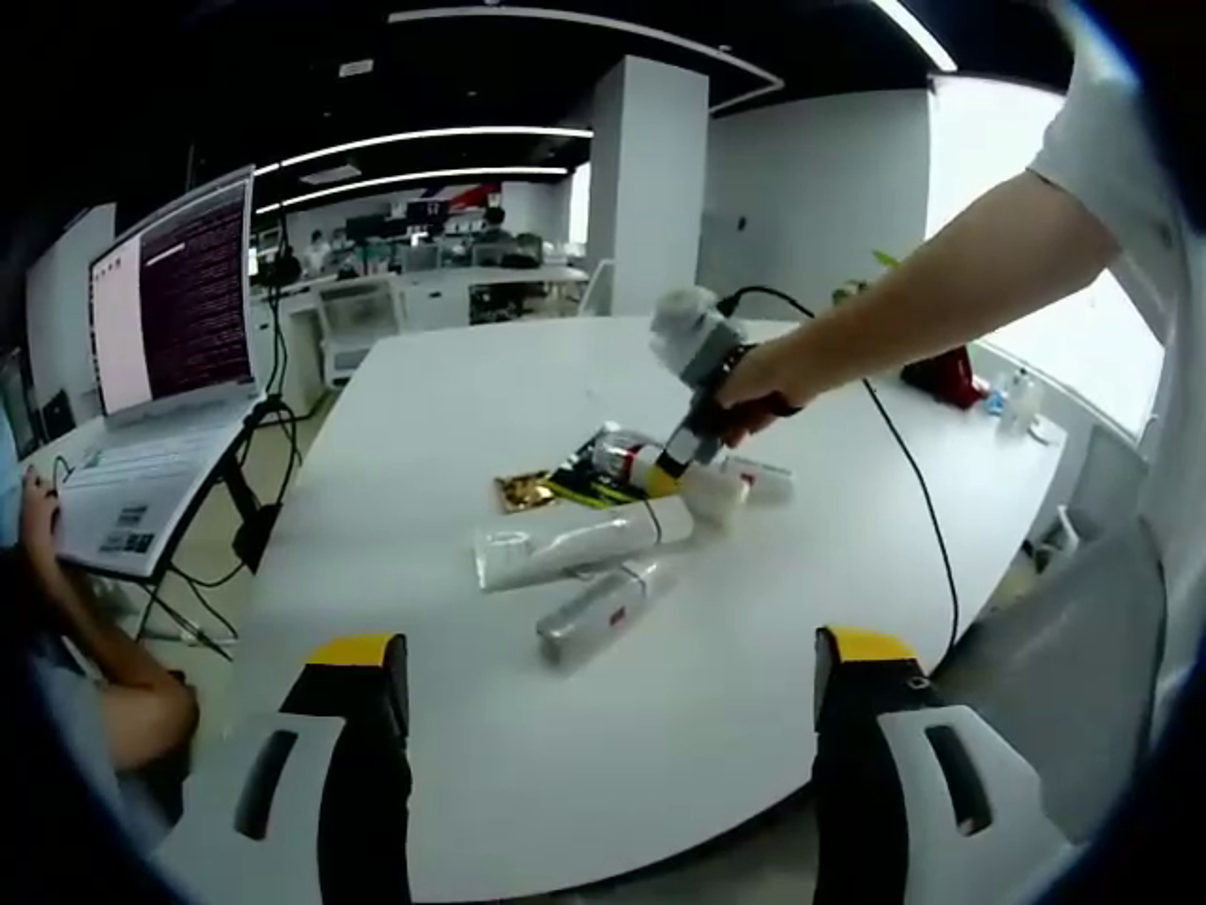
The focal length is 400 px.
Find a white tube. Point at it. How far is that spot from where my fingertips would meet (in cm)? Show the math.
Where the fingertips would meet: at (602, 605), depth: about 12.4 cm
White tube: at (534, 547), depth: about 34.1 cm
Forward = object depth - fingertip depth = 34.1 - 12.4 = 21.7 cm
Right of the fingertips: about -6.5 cm
Down from the fingertips: about 3.4 cm
Total distance = sqrt(forward^2 + right^2 + down^2) = sqrt(21.7^2 + (-6.5)^2 + 3.4^2) = 22.9 cm
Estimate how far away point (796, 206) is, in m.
2.466
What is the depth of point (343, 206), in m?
4.262
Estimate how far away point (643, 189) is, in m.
2.468
